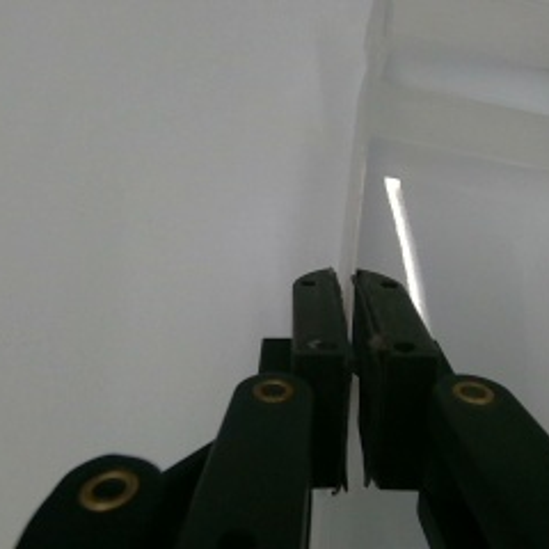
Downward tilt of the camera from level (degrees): 67 deg
